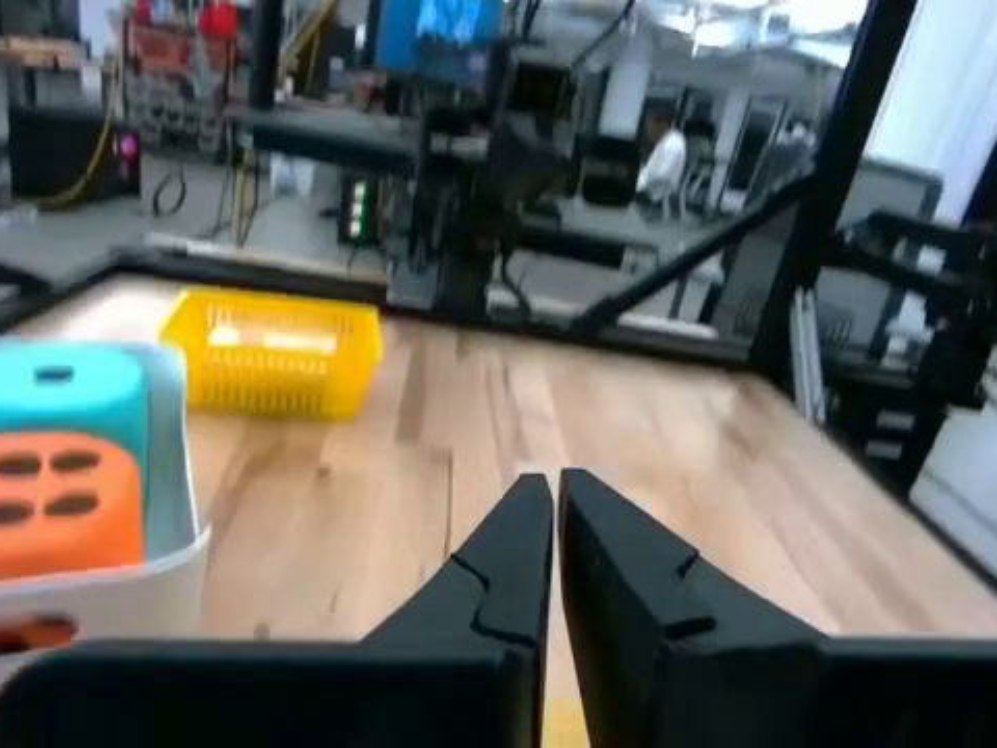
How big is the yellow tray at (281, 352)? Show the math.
True size ≈ 14.6 cm
Opposite edges: (162, 342), (374, 365)
Size in the image = √((374 − 162)² + (365 − 342)²) = 213 px
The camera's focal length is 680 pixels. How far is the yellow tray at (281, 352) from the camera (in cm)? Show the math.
Distance = focal length × true size / size in the image = 680 × 14.6 / 213 = 46.6 cm
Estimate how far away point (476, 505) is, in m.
0.428
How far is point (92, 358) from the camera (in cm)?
33.0
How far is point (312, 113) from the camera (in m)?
1.280
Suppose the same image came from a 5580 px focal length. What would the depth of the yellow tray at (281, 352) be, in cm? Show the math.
Distance = focal length × true size / size in the image = 5580 × 14.6 / 213 = 382.5 cm
